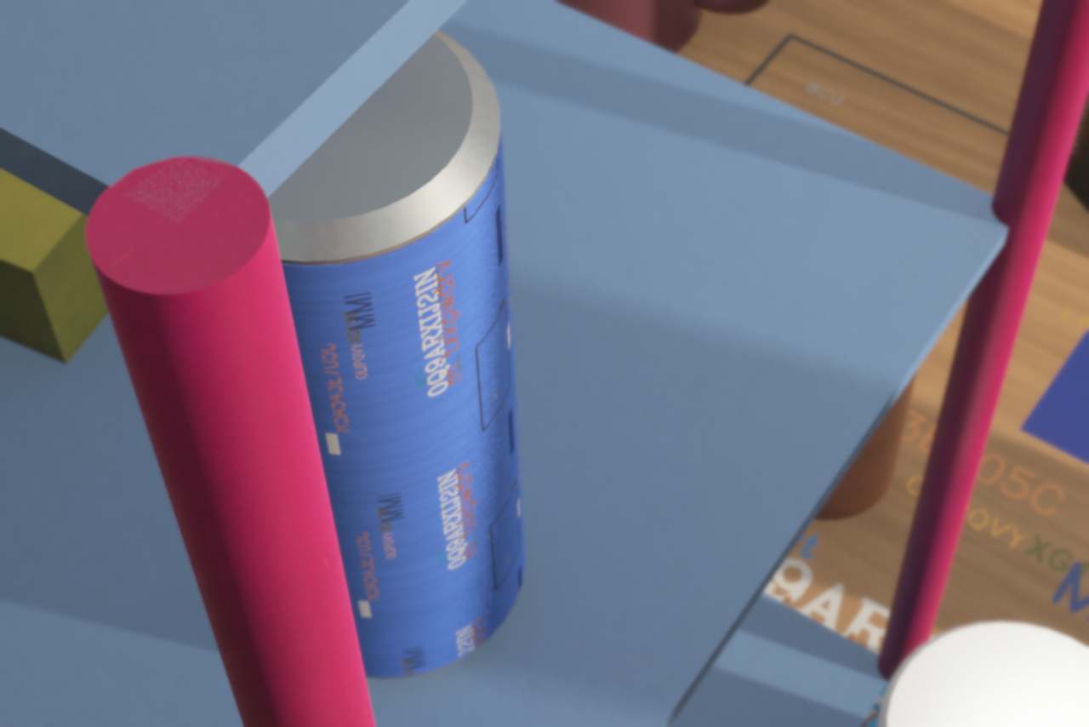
point (x=823, y=711) distance to camera - 24.3 inches
range to point (x=749, y=683) - 24.5 inches
farther target (point (x=1068, y=444), point (x=337, y=602)) - point (x=1068, y=444)
depth to point (x=560, y=382) - 16.4 inches
Distance (point (x=749, y=683), point (x=337, y=602)) - 17.8 inches
